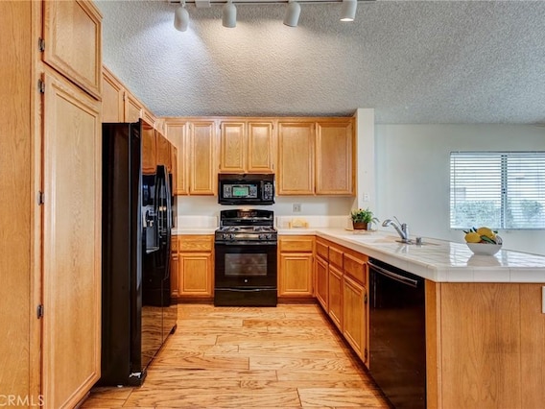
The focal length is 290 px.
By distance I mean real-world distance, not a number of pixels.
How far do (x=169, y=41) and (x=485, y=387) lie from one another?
3.26m

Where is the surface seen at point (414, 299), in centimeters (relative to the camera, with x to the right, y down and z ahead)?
(68, 45, 142)

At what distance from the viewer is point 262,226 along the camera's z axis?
13.3 ft

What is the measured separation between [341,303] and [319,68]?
2.36 metres

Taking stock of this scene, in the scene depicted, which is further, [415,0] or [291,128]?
[291,128]

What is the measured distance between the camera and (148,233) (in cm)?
200

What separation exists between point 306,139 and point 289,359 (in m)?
2.69

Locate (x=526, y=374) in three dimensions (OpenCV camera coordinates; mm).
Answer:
(1081, 727, 1287)

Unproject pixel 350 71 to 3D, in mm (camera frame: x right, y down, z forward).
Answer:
(834, -1427, 3152)

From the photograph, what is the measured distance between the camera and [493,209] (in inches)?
181

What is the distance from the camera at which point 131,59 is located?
279 centimetres

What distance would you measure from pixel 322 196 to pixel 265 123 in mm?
1316

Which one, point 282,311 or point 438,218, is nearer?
point 282,311

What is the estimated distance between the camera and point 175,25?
7.61ft

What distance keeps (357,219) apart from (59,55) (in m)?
3.28

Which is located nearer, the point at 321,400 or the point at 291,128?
the point at 321,400

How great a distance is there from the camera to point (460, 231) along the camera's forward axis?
14.6ft

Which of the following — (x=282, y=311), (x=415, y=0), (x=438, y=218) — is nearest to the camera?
(x=415, y=0)

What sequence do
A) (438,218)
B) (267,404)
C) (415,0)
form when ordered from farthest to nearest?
(438,218), (415,0), (267,404)

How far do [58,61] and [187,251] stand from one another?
2.55 meters

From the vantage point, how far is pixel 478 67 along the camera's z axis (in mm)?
3199

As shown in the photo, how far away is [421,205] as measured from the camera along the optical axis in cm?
443

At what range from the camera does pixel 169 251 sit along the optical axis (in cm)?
243
